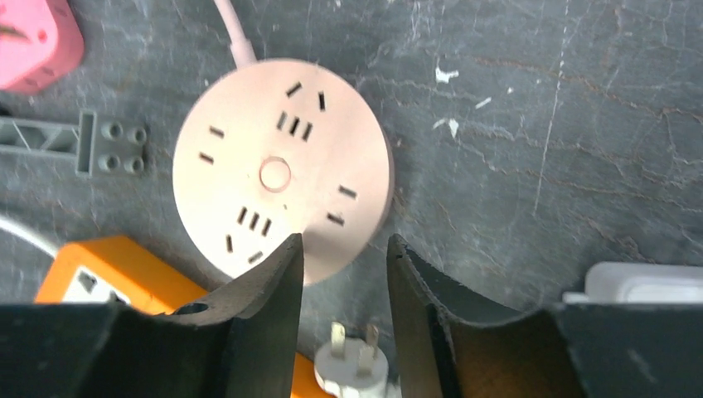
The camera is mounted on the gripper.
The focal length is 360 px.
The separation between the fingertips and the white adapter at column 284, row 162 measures 4.3 cm.
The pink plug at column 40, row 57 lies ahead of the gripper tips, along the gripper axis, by 10.0 cm.
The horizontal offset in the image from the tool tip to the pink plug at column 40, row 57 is 16.6 cm to the left.
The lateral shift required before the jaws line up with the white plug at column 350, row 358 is 0.2 cm to the right.
